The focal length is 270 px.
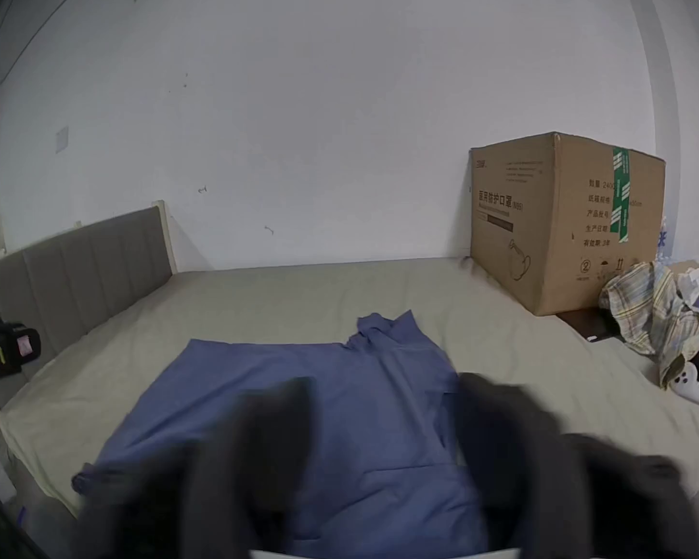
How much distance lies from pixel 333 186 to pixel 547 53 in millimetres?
1279

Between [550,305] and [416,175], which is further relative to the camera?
[416,175]

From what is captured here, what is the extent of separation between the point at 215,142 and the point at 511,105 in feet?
4.524

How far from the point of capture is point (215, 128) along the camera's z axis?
1.056 m

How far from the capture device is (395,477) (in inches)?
11.98

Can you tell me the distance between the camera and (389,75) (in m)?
0.932

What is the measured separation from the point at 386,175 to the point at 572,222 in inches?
30.19

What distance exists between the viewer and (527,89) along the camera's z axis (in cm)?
87.2

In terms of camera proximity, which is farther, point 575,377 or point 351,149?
point 351,149

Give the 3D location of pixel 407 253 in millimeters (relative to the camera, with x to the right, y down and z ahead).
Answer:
(263, -120, 1218)

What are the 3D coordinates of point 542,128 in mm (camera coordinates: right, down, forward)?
(901, -714, 936)

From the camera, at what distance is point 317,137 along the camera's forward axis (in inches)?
41.63

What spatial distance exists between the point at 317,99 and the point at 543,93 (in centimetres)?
107.3

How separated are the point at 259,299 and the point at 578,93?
1.768 metres

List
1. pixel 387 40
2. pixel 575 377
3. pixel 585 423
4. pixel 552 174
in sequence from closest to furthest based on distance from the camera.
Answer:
1. pixel 585 423
2. pixel 575 377
3. pixel 552 174
4. pixel 387 40

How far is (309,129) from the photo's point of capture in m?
1.047

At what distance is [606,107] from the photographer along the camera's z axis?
31.88 inches

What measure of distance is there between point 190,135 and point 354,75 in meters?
0.816

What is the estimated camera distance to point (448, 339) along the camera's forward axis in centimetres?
59.7

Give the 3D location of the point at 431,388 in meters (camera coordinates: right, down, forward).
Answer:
(0.141, 0.198, 0.453)

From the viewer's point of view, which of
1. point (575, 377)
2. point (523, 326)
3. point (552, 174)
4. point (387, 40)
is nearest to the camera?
point (575, 377)

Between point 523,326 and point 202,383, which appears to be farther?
point 523,326

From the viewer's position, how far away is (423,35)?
83.7 centimetres
